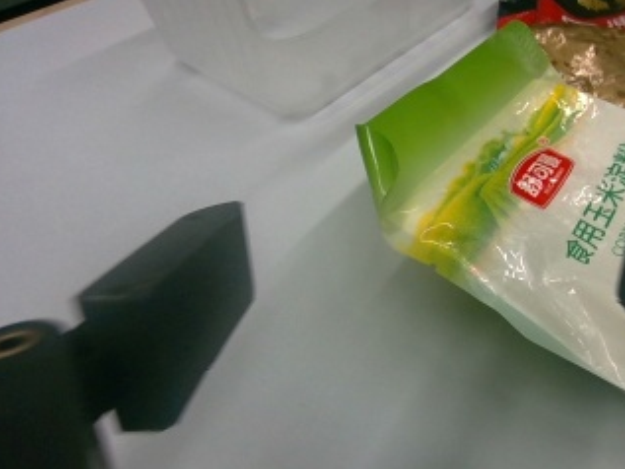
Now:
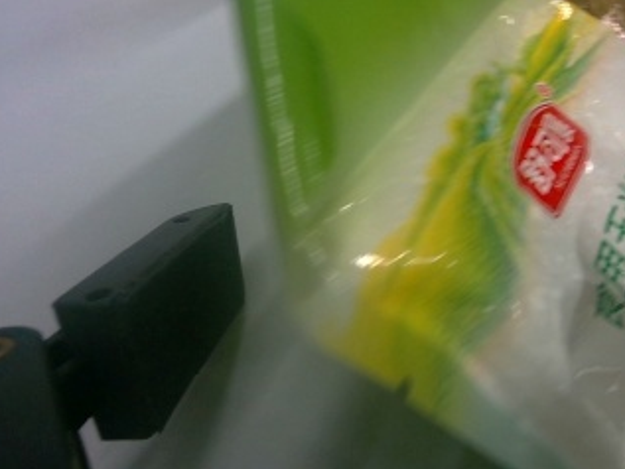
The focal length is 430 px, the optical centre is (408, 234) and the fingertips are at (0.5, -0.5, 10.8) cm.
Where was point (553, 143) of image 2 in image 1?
[543, 169]
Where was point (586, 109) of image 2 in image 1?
[574, 147]
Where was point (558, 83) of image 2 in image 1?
[554, 135]
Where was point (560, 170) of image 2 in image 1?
[548, 183]
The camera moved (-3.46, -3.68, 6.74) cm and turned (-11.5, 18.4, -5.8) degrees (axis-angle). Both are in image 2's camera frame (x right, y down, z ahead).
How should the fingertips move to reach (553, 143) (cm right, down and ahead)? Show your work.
Match in image 1: (543, 169)
Lens distortion: small
With the camera's turn undone = (543, 169) rotated by (11.5, -18.4, 5.8) degrees = (414, 89)
Shift in x = 414 - 553 = -139 px
Pixels from centre = 414 - 408 = 6 px
Depth = (focal length × move right - pixels from centre × move ahead) / shift = (430 × (-3.46) - 6 × 6.74) / (-139) = (-1487.8 - 40.44) / (-139) = -1528.24 / (-139) = 11.0 cm
Right of the camera = (x - centre x) × depth / focal length = (553 - 408) × 11.0 / 430 = 3.7 cm
Down from the camera = (y - centre y) × depth / focal length = (143 - 234) × 11.0 / 430 = -2.3 cm
Offset = (right, down, depth) - fingertips = (3.7, -2.3, 11.0) - (0.5, -0.5, 10.8) = (3.2, -1.8, 0.2) cm
If I closed now, would that point be between the fingertips? maybe
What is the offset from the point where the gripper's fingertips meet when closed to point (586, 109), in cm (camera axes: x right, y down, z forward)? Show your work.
Match in image 1: (574, 147)
Lens distortion: small
With the camera's turn undone = (574, 147) rotated by (11.5, -18.4, 5.8) degrees = (445, 72)
Shift in x = 445 - 586 = -141 px
Pixels from centre = 445 - 408 = 37 px
Depth = (focal length × move right - pixels from centre × move ahead) / shift = (430 × (-3.46) - 37 × 6.74) / (-141) = (-1487.8 - 249.38) / (-141) = -1737.18 / (-141) = 12.3 cm
Right of the camera = (x - centre x) × depth / focal length = (586 - 408) × 12.3 / 430 = 5.1 cm
Down from the camera = (y - centre y) × depth / focal length = (109 - 234) × 12.3 / 430 = -3.6 cm
Offset = (right, down, depth) - fingertips = (5.1, -3.6, 12.3) - (0.5, -0.5, 10.8) = (4.6, -3.1, 1.5) cm
If I closed now, would that point be between the fingertips? no
